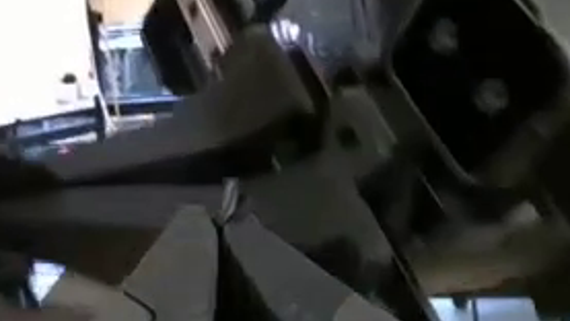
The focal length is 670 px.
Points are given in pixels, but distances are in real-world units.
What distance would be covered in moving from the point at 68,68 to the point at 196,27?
9.452 ft

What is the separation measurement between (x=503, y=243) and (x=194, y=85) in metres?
0.100

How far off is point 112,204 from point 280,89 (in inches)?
1.93

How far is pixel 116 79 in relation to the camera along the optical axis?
3118 mm

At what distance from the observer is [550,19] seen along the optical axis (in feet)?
0.487

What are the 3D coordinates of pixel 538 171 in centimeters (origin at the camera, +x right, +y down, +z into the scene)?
(5.6, 0.2, 16.5)

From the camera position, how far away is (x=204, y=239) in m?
0.092

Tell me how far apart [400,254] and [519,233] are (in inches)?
1.56

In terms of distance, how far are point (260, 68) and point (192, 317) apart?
0.328 ft

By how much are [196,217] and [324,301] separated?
0.033m

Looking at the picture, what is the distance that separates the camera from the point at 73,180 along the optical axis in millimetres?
133

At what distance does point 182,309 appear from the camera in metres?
0.071

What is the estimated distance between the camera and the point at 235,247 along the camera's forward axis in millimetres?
91

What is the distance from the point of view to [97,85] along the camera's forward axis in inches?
119.81

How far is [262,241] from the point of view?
0.305ft

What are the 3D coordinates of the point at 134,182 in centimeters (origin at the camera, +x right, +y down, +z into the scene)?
(-3.2, 0.5, 13.9)

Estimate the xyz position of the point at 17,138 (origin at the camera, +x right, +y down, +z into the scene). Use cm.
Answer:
(-116.4, -9.1, 274.5)

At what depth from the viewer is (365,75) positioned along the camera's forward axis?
0.565 feet
